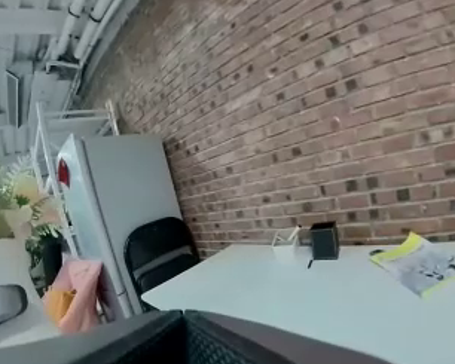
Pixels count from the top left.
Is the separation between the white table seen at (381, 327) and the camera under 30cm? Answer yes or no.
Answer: No
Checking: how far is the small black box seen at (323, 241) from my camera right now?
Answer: The depth is 76.5cm.
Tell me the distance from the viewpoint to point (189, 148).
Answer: Point (189, 148) sits about 130.2cm away.
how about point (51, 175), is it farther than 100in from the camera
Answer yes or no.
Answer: No
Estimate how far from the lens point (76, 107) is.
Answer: Depth: 237.2cm.
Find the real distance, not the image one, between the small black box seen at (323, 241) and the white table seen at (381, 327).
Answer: I'd say 39.2cm.
